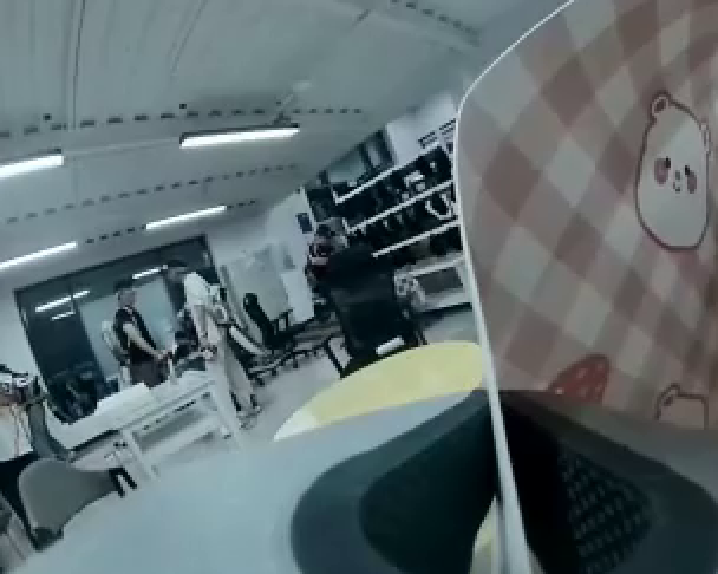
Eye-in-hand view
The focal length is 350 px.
(1) Need depth of the spot at pixel (164, 93) from the camera. I need it in m.
Solution: 2.82 metres
(2) Tell me which of the spot at pixel (379, 242) and the spot at pixel (374, 263) is more distant from the lens.
Solution: the spot at pixel (379, 242)
(3) Which is nearest the camera out of the spot at pixel (346, 98) and the spot at pixel (268, 334)?
Solution: the spot at pixel (346, 98)
(4) Do you think the spot at pixel (395, 213) or the spot at pixel (709, 242) is closer to the camera?
Solution: the spot at pixel (709, 242)
(5) Not the pixel distance, the real one: how far is the spot at pixel (709, 242) from the spot at pixel (268, 334)? I need it in m.
Solution: 5.57 metres
(6) Now find how far the spot at pixel (395, 213) is from the spot at pixel (164, 93). I need it in m.
Solution: 2.72 metres
